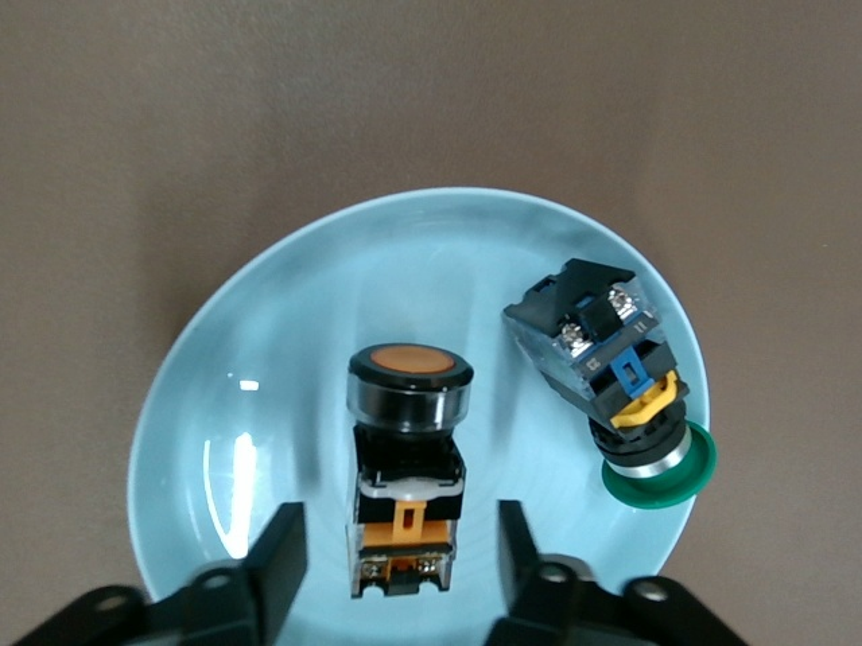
The estimated width of the orange switch at x=406, y=444 is 3 cm.
In the real world, the longest dimension of the orange switch at x=406, y=444 is about 7 cm.
The camera's distance to the light blue plate at x=270, y=390 comes out to 16 cm.
From the viewpoint of this photo, the green-capped switch at x=618, y=384 is 15 cm away.
The depth of the orange switch at x=406, y=444 is 14 cm.
